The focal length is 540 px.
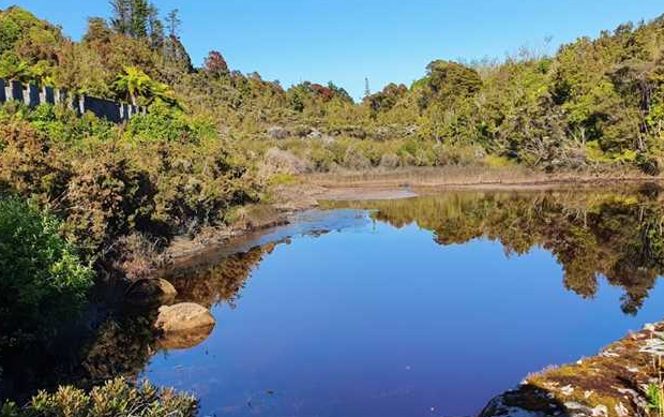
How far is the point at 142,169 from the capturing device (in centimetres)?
2010

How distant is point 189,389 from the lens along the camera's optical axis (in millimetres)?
10426

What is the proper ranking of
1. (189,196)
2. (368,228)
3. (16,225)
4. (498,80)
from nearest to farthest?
1. (16,225)
2. (189,196)
3. (368,228)
4. (498,80)

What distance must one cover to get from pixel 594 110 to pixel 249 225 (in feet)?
126

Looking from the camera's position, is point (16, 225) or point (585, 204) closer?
point (16, 225)

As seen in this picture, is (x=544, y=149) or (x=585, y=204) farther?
(x=544, y=149)

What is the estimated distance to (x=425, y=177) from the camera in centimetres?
5762

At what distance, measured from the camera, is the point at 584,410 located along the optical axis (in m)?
5.30

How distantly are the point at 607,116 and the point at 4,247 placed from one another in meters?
53.9

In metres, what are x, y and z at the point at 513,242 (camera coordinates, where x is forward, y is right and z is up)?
(25.04, 8.22, -1.59)

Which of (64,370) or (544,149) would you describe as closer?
(64,370)

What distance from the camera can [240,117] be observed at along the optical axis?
69.7m

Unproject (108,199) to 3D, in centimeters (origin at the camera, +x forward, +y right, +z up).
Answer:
(1736, -743, 28)

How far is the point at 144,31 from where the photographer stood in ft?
253

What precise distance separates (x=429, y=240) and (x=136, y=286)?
14.7 meters

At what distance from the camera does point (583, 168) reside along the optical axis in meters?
52.6

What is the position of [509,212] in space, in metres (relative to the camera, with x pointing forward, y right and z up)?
(34.39, 11.00, -0.31)

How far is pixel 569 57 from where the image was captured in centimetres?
6458

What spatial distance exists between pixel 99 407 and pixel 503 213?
1198 inches

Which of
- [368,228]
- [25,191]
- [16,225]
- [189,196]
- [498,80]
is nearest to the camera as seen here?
[16,225]

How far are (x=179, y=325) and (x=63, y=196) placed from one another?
5.76 m

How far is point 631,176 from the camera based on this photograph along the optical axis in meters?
48.6

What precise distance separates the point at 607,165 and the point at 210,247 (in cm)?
4032
